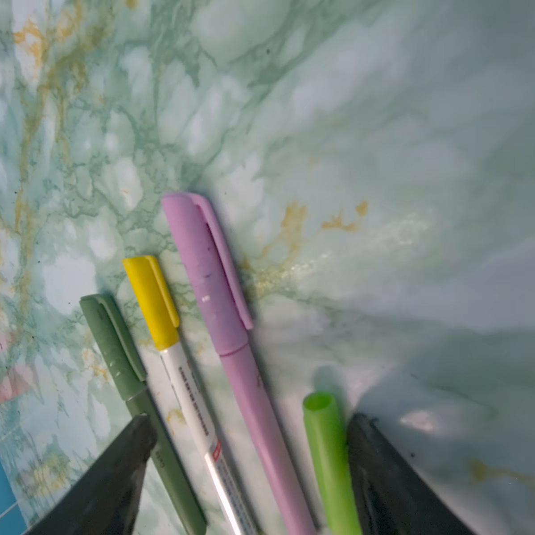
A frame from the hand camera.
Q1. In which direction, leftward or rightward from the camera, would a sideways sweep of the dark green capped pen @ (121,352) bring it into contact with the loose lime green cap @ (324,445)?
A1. rightward

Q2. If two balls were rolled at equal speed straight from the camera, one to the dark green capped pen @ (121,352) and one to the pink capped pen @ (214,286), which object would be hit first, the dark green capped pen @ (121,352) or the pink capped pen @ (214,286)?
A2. the pink capped pen

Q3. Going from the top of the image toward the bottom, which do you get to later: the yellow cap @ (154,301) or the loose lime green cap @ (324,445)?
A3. the loose lime green cap

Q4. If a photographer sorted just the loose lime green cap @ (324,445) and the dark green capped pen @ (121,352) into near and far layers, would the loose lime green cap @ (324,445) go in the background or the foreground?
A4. the foreground

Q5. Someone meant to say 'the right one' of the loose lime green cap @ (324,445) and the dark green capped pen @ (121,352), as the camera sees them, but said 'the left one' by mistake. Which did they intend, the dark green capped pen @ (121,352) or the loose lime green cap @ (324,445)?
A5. the loose lime green cap

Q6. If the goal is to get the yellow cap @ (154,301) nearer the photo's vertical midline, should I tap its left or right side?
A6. left

